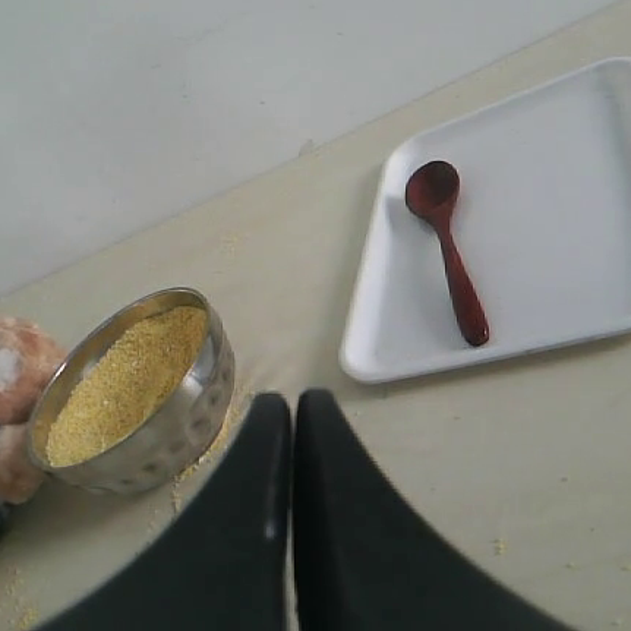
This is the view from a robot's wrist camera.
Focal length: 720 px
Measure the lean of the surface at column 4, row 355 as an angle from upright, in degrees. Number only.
35

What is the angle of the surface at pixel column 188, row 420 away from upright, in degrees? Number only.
18

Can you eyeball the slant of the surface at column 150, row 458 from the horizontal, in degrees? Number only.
71

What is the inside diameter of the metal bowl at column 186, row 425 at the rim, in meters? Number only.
0.132

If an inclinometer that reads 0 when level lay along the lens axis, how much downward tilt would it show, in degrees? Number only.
33

